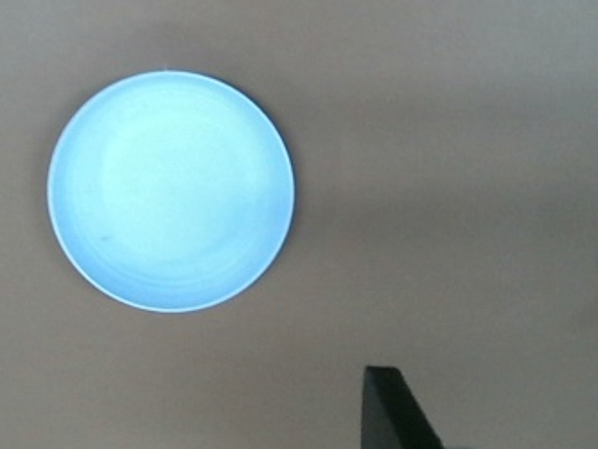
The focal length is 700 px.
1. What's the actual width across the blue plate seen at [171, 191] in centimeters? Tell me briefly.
Roughly 20.2 centimetres.
